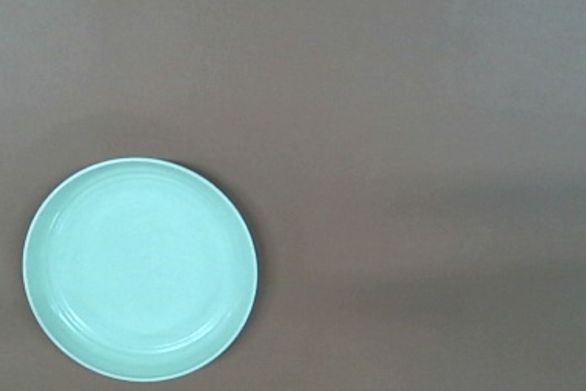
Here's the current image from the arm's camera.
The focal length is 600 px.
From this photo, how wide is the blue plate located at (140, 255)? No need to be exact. 20 cm.
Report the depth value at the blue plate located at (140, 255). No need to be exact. 53 cm.
